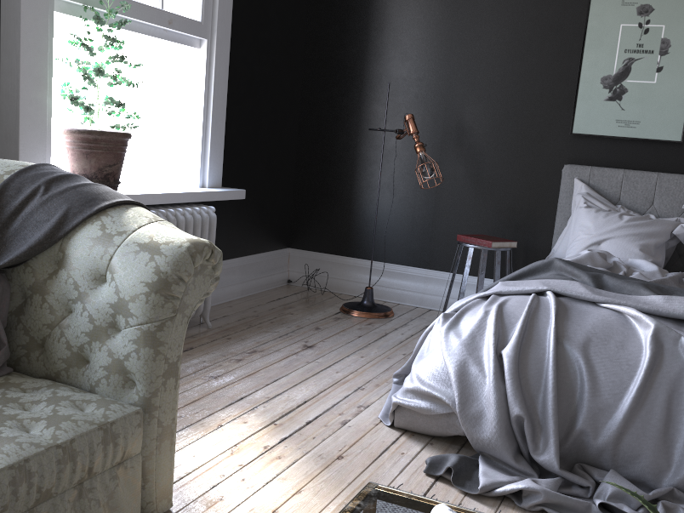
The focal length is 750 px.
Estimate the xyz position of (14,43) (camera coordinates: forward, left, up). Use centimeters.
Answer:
(367, 158, 102)

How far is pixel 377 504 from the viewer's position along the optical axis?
5.16 feet

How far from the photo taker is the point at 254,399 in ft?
12.4

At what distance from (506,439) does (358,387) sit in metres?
1.19

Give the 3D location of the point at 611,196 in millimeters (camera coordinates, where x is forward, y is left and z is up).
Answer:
(5526, -1970, 435)

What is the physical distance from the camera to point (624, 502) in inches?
114

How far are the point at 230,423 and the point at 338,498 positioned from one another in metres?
0.82

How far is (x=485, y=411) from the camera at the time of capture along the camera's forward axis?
10.4ft

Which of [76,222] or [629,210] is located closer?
[76,222]

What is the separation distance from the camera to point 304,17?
652 centimetres

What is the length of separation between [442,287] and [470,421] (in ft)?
10.3

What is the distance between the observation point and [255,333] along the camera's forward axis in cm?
503

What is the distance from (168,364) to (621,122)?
14.0 ft

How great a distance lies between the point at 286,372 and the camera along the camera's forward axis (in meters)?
4.27

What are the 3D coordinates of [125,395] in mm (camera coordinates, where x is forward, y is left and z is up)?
(2449, 705, -452)

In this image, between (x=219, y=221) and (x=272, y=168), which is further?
(x=272, y=168)

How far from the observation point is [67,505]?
212cm

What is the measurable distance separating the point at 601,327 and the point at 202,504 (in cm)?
185

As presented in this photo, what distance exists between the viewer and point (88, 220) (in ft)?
8.49

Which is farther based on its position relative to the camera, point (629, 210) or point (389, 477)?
point (629, 210)

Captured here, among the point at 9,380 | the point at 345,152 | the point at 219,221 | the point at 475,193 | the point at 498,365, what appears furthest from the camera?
the point at 345,152

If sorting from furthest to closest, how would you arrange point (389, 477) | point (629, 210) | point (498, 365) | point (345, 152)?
point (345, 152) > point (629, 210) > point (498, 365) > point (389, 477)

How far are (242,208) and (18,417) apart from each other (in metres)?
3.95
